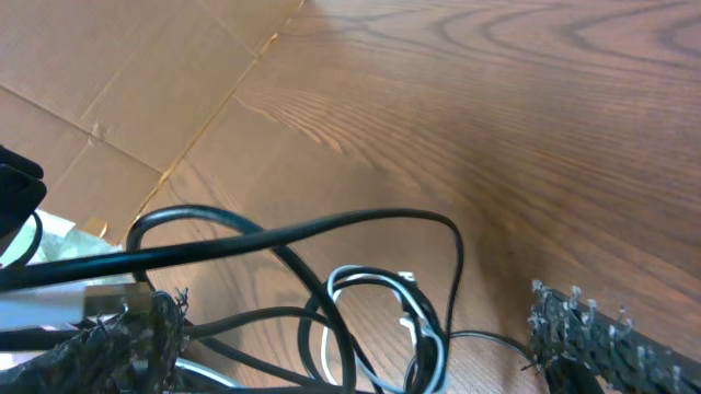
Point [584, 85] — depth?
roughly 0.36 m
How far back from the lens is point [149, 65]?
roughly 0.79 m
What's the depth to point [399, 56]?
roughly 0.57 m
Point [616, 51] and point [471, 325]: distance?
roughly 0.31 m
